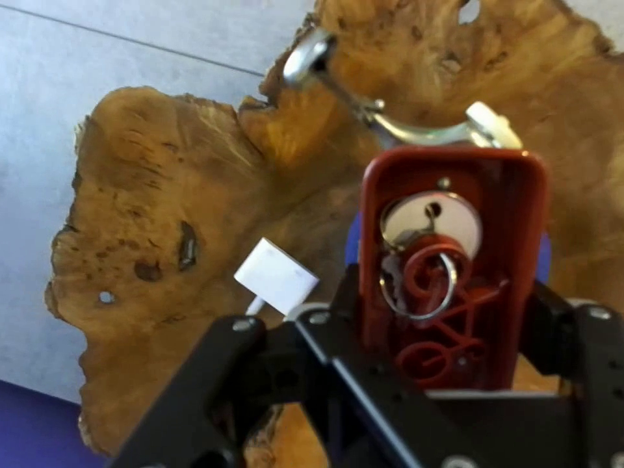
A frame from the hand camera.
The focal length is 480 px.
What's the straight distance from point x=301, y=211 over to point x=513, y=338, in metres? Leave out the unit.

0.140

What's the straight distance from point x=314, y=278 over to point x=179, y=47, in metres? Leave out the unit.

0.150

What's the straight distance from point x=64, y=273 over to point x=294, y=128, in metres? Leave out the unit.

0.136

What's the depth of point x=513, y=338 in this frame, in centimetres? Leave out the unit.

14.6

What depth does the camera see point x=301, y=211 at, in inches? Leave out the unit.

10.2

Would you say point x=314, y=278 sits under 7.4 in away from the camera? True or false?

false

